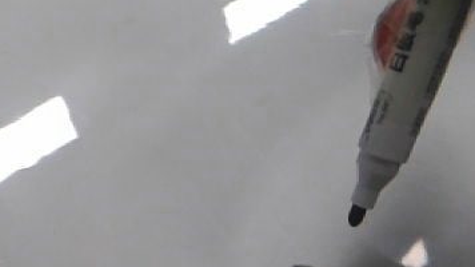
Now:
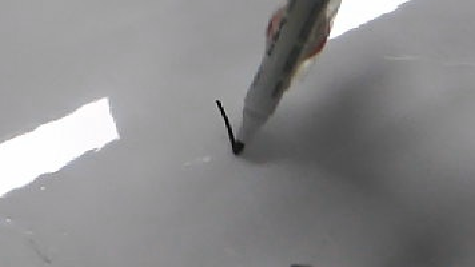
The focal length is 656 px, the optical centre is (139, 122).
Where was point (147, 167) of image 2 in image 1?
[87, 177]
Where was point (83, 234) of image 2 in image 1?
[19, 259]
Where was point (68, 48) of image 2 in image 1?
out of view
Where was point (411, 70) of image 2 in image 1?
[358, 47]
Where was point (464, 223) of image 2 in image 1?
[425, 203]
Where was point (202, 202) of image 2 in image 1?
[149, 209]
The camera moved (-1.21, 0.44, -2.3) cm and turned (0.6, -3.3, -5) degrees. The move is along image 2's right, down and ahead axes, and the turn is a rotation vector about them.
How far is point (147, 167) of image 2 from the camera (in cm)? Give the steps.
Match in image 1: (87, 177)
Lens distortion: small
Corrected for the turn = (87, 177) rotated by (-0.6, 3.3, 5) degrees = (120, 181)
Parallax in x = 120 - 147 = -27 px
Pixels from centre = 120 - 139 = -19 px
Depth = (focal length × move right - pixels from centre × move ahead) / parallax = (656 × (-1.21) - (-19) × (-2.3)) / (-27) = (-793.76 - 43.7) / (-27) = -837.46 / (-27) = 31.0 cm
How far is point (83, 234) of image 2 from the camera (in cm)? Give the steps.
Match in image 1: (19, 259)
Lens distortion: small
Corrected for the turn = (19, 259) rotated by (-0.6, 3.3, 5) degrees = (46, 256)
Parallax in x = 46 - 83 = -37 px
Pixels from centre = 46 - 139 = -93 px
Depth = (focal length × move right - pixels from centre × move ahead) / parallax = (656 × (-1.21) - (-93) × (-2.3)) / (-37) = (-793.76 - 213.9) / (-37) = -1007.66 / (-37) = 27.2 cm
